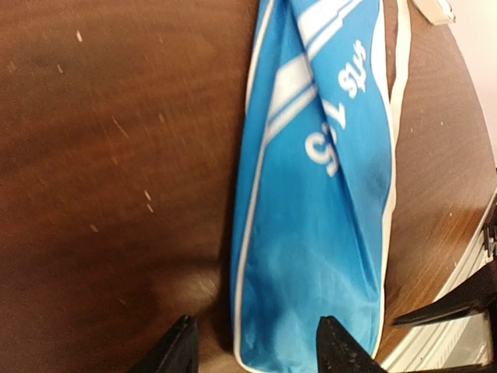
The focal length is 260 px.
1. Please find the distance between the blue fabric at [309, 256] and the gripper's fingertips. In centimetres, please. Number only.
3.8
